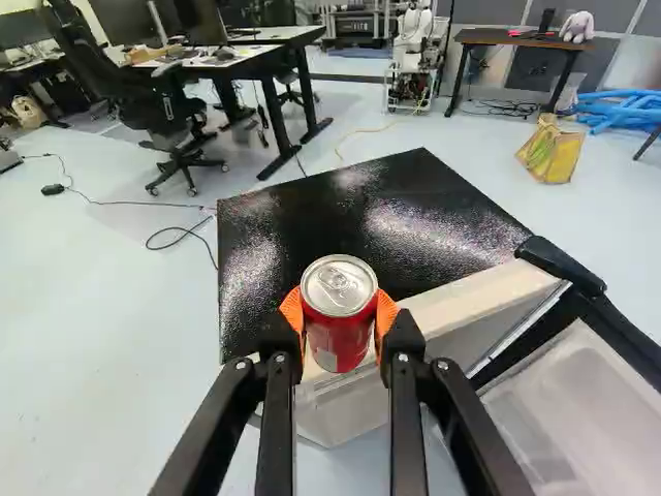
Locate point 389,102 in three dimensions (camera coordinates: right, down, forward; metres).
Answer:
(0.538, -1.698, 2.696)

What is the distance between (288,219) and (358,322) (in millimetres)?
312

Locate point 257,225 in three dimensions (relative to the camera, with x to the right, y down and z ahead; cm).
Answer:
(-14.5, -5.6, 43.2)

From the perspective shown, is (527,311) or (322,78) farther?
(322,78)

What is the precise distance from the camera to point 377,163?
1.756 ft

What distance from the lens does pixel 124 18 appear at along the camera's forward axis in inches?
70.54

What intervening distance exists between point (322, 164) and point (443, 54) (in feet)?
6.192

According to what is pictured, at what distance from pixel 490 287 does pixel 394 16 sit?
5.655m

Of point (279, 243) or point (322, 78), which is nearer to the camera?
point (279, 243)

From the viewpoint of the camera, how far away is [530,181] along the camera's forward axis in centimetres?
178.6

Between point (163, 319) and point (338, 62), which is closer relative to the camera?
point (163, 319)

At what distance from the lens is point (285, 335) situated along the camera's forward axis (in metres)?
0.132

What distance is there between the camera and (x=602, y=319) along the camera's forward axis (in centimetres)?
28.8

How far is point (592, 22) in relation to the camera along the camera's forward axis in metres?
1.809

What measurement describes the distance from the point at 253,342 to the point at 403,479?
251 millimetres

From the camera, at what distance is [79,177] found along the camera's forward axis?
2.300 meters

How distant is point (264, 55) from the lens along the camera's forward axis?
5.139 ft

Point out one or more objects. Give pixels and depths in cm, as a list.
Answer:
- red can [334, 336]: 17.3 cm
